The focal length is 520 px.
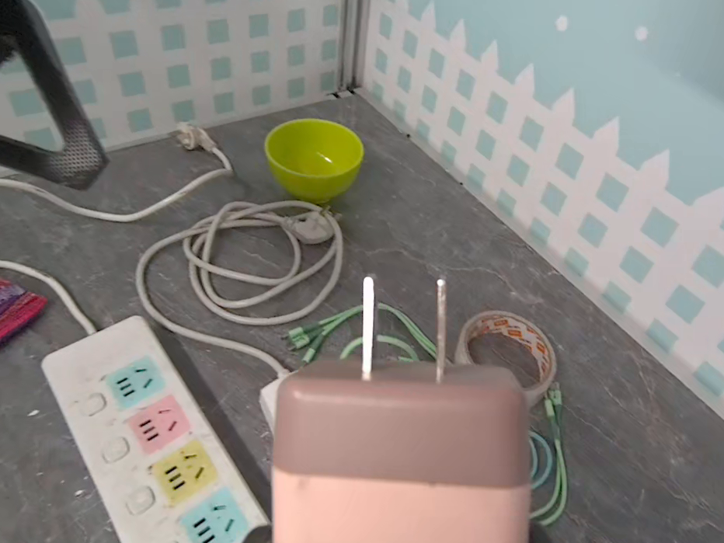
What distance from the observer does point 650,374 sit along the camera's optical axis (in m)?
0.500

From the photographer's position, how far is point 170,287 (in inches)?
20.63

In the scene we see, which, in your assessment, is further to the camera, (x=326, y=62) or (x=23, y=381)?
(x=326, y=62)

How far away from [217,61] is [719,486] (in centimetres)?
74.7

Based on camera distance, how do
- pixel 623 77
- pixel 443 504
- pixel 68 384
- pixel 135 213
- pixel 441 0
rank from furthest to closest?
pixel 441 0, pixel 135 213, pixel 623 77, pixel 68 384, pixel 443 504

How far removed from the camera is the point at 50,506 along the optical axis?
0.380m

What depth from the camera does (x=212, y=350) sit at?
0.478 meters

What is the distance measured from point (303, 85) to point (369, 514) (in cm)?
83.3

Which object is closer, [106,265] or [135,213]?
[106,265]

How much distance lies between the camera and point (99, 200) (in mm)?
594

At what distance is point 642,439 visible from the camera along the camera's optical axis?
45.1cm

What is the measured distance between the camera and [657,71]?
1.545 feet

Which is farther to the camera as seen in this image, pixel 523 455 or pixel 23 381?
pixel 23 381

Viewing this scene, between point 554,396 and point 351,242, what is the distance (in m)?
0.264

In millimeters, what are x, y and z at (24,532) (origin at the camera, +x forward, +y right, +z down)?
(368, -225, 164)

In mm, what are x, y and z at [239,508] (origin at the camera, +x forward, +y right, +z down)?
(359, -81, 149)

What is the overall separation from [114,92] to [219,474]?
20.54 inches

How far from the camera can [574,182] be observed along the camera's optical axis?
1.914 feet

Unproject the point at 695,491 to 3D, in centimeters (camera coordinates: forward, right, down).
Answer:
(42.1, 28.2, 17.3)

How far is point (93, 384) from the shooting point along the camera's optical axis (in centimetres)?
41.3

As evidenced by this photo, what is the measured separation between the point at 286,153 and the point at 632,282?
16.56 inches

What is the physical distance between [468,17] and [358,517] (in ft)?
2.163

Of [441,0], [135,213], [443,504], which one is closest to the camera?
[443,504]
